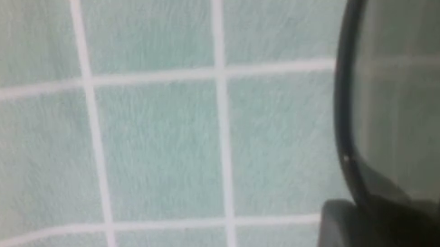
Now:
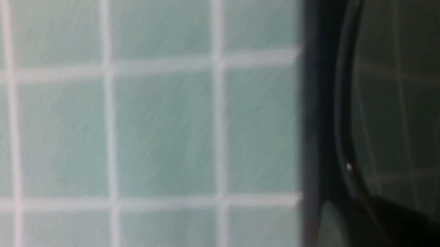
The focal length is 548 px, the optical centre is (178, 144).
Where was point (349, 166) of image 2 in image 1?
moved
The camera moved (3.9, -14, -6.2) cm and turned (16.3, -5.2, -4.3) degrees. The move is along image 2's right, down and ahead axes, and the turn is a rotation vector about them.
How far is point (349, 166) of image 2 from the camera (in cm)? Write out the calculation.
In image 1: it moved, so can't triangulate
Estimated depth ≈ 18.6 cm
